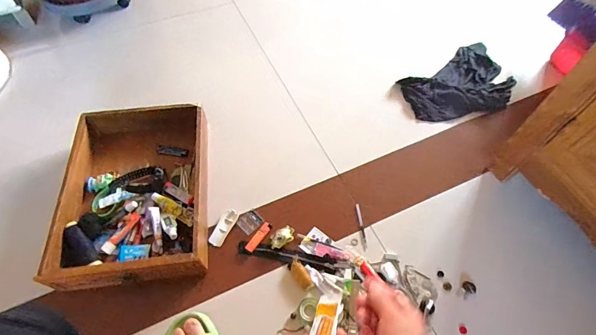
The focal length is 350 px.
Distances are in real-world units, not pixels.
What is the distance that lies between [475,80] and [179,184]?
88.2cm

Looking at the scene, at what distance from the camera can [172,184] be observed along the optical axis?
0.803m

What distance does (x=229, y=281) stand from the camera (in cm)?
72.8

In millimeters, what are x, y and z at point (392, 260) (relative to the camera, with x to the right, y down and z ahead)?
(206, 201, 755)

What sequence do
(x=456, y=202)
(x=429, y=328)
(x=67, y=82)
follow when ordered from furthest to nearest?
(x=67, y=82) → (x=456, y=202) → (x=429, y=328)

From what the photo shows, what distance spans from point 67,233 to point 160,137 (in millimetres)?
294

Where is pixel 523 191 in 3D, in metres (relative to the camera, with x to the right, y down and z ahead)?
(0.525, 0.056, 0.811)

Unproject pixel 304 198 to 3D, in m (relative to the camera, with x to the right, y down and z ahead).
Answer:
(0.016, 0.075, 0.830)

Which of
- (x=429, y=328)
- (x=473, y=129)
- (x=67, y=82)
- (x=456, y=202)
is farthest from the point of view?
(x=67, y=82)

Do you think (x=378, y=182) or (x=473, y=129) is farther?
(x=473, y=129)

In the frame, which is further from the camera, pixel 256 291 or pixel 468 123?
pixel 468 123

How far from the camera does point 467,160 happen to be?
874mm

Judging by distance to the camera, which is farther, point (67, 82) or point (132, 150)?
point (67, 82)

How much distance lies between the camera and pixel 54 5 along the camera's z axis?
113.8cm

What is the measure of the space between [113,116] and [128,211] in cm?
27.4

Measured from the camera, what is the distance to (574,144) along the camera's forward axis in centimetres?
64.8

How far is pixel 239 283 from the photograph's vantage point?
0.728 m

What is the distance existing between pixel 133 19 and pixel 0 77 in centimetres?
45.6

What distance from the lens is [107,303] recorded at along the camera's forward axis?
652 mm

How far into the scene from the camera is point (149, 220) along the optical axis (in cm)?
75.2

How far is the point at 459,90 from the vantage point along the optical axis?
38.76 inches

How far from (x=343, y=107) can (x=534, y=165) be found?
493 millimetres

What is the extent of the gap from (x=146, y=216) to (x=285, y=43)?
2.515ft
